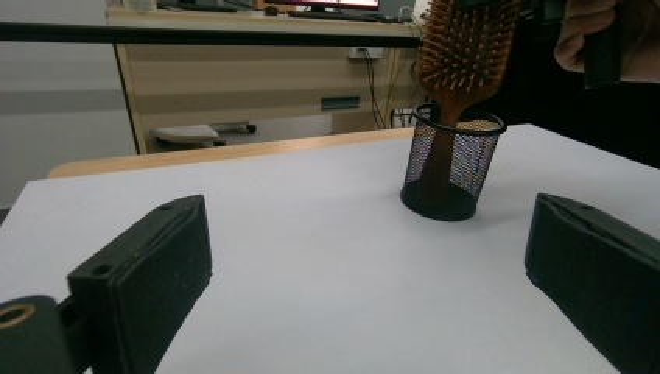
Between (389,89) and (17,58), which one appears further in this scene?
(389,89)

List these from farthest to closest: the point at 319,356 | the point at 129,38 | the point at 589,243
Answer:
the point at 129,38 → the point at 319,356 → the point at 589,243

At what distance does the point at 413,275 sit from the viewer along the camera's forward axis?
0.888ft

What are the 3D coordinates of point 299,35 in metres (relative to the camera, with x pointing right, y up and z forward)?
(-0.102, 0.503, 1.116)

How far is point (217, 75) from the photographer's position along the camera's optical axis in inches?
53.41

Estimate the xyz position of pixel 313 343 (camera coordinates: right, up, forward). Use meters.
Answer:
(-0.011, -0.098, 0.210)

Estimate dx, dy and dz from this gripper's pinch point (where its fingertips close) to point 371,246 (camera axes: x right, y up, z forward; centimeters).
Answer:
(2.6, -4.6, 18.6)

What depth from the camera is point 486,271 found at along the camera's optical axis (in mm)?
280

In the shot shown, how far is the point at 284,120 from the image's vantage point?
240.2cm

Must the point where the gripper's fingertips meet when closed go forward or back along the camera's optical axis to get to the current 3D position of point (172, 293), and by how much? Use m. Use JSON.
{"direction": "back", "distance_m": 0.039}

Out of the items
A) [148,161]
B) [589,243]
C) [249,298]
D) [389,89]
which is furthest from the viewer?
[389,89]

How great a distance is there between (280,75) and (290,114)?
187 millimetres

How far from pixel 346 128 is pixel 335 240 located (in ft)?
5.953

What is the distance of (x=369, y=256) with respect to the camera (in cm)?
28.8

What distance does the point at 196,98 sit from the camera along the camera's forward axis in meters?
1.370

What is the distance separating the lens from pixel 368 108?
1741 mm

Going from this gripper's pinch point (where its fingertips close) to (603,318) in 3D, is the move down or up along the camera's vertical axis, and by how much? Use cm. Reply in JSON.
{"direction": "down", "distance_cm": 2.0}

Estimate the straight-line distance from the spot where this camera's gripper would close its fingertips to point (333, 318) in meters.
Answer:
0.141

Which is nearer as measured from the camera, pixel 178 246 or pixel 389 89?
pixel 178 246

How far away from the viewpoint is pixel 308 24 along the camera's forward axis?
1392 millimetres

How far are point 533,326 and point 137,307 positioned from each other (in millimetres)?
255

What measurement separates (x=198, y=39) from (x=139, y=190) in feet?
2.560

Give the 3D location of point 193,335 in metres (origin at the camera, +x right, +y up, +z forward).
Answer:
(-0.085, -0.093, 0.209)

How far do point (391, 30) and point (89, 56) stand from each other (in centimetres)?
118.2

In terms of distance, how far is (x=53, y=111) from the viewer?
3.748 ft

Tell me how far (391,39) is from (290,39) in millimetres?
424

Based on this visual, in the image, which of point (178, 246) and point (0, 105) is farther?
point (0, 105)
